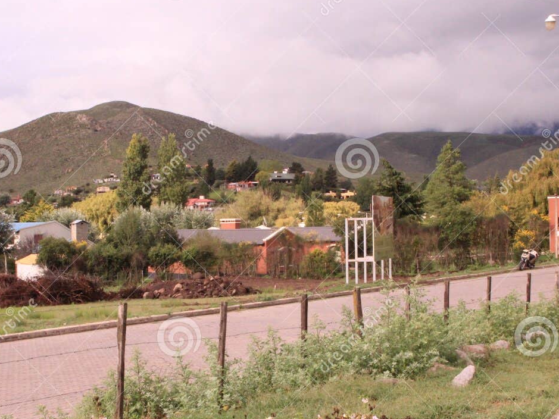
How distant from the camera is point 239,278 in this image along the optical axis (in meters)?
33.9

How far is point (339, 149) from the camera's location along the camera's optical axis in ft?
88.6

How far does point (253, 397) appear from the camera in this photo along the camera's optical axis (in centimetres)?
754

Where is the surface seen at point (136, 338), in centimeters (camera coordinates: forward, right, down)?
(1579, -336, 304)

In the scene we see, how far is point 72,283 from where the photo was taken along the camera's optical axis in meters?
27.6

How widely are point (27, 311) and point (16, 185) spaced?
5422 centimetres

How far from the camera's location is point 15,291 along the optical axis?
2677cm

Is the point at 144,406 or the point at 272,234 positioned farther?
the point at 272,234

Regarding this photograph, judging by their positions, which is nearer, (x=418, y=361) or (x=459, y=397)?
(x=459, y=397)

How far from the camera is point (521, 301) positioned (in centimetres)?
1361

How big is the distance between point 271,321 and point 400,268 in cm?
1860

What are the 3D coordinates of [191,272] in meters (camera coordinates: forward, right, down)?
(33.89, -4.38, 3.14)

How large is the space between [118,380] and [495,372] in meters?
5.07

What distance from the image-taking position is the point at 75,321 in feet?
62.2

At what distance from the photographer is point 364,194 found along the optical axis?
72.7m

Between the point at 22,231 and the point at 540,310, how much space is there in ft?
124

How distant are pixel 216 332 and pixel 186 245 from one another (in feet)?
62.8

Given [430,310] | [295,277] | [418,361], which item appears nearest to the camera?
[418,361]

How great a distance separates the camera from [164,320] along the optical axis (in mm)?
19695

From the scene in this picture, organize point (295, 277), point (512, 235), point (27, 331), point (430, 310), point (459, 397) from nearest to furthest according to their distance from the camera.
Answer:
point (459, 397)
point (430, 310)
point (27, 331)
point (295, 277)
point (512, 235)

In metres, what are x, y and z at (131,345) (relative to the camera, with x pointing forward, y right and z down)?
(14.66, -3.23, 2.97)

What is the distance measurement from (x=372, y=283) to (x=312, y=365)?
2125cm

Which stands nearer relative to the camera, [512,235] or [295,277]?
[295,277]
